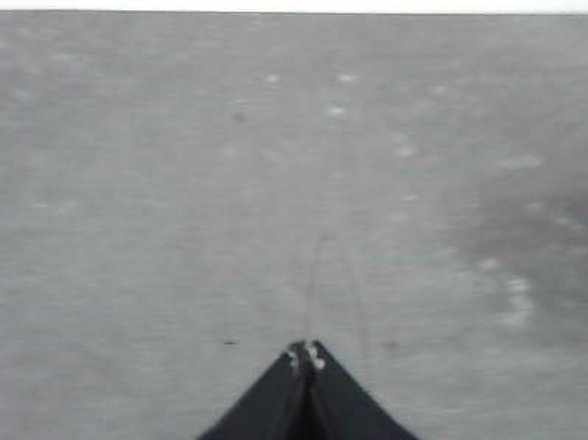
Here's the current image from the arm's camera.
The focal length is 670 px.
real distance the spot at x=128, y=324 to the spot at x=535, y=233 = 23.6 centimetres
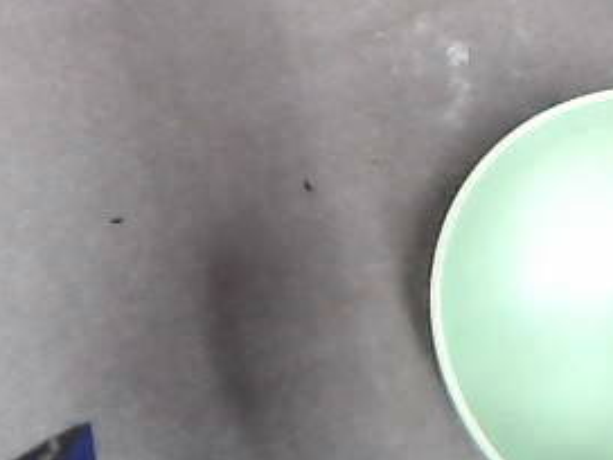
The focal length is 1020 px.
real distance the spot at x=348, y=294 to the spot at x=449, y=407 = 5.7 centimetres
